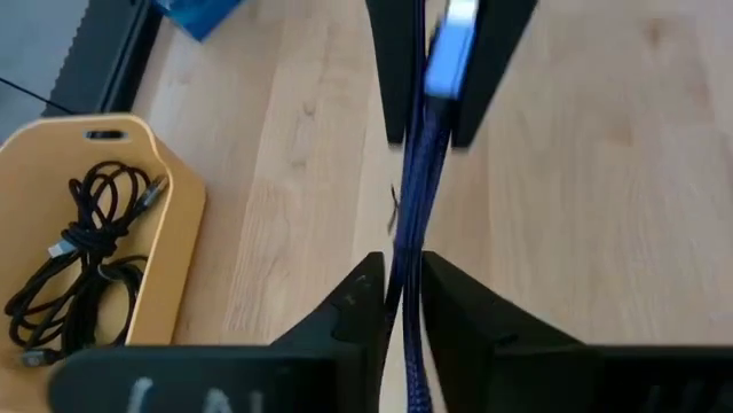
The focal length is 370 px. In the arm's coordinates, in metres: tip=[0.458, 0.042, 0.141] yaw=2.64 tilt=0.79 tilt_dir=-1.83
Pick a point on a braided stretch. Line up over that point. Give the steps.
Braided stretch: at (404, 247)
Spot straight below the gripper: (403, 274)
Offset right in the image ~ 0.003 m
Offset up in the image ~ 0.004 m
Image right, in the arm's axes = (cos(yaw), sin(yaw)) = (cos(2.64), sin(2.64)) = (-0.877, 0.481)
Image up, in the arm's axes = (-sin(yaw), cos(yaw)) = (-0.481, -0.877)
Move = offset right * image right + offset up * image up = 0.003 * (-0.877, 0.481) + 0.004 * (-0.481, -0.877) = (-0.005, -0.002) m
New position = tip + move = (0.458, 0.042) + (-0.005, -0.002) = (0.453, 0.040) m
Distance to move = sqrt((-0.005)**2 + (-0.002)**2) = 0.005 m
Lined up already (within 0.02 m)? 0.005 < 0.02, so yes
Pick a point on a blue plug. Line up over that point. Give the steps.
Blue plug: at (449, 52)
Spot straight below the gripper: (403, 274)
Offset right in the image ~ 0.019 m
Offset up in the image ~ 0.044 m
Image right, in the arm's axes = (cos(yaw), sin(yaw)) = (cos(2.64), sin(2.64)) = (-0.877, 0.481)
Image up, in the arm's axes = (-sin(yaw), cos(yaw)) = (-0.481, -0.877)
Move = offset right * image right + offset up * image up = 0.019 * (-0.877, 0.481) + 0.044 * (-0.481, -0.877) = (-0.038, -0.029) m
New position = tip + move = (0.458, 0.042) + (-0.038, -0.029) = (0.420, 0.013) m
Distance to move = sqrt((-0.038)**2 + (-0.029)**2) = 0.048 m
Lined up already (within 0.02 m)? 0.048 >= 0.02, so no
